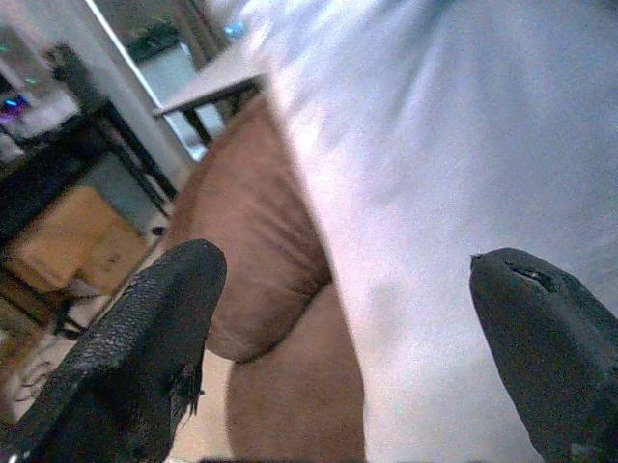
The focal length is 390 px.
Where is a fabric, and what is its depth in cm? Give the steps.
Position in the image: (238, 200)
Edges: (209, 149), (280, 338)
Apparent size = √((280 − 209)² + (338 − 149)²) = 202 px
Actual size ≈ 36.6 cm
Depth = focal length × actual size ÷ apparent size = 390 × 36.6 ÷ 202 = 70.7 cm
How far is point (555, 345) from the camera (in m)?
0.070
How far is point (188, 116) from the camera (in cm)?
96.8
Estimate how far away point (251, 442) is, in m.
0.588
